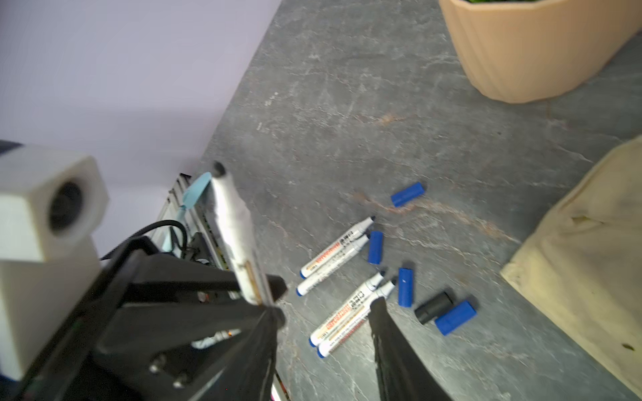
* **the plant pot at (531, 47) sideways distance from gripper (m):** 0.131 right
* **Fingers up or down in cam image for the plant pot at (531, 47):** up
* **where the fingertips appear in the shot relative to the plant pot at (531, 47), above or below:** below
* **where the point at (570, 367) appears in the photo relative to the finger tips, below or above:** below
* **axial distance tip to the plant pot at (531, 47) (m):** 0.101
